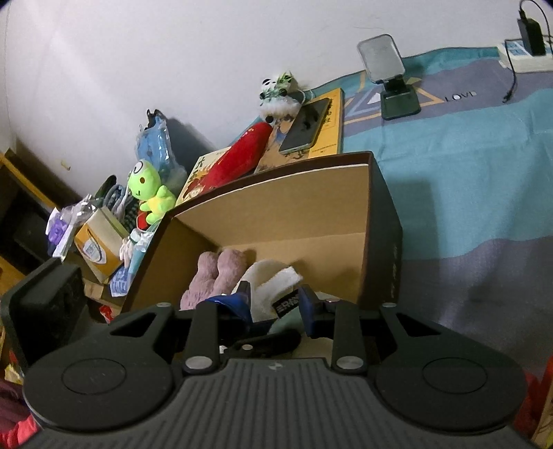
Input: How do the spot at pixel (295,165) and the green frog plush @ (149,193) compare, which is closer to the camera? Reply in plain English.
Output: In this photo, of the spot at pixel (295,165) and the green frog plush @ (149,193), the one closer to the camera is the spot at pixel (295,165).
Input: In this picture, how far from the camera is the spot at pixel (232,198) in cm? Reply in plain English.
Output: The distance from the camera to the spot at pixel (232,198) is 32.3 centimeters.
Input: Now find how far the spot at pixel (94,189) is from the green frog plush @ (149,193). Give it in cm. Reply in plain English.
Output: The actual distance between the green frog plush @ (149,193) and the spot at pixel (94,189) is close to 109.1 centimeters.
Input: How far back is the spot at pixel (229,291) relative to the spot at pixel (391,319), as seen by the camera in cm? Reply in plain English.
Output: Along the optical axis, the spot at pixel (229,291) is offset behind the spot at pixel (391,319) by 24.7 centimeters.
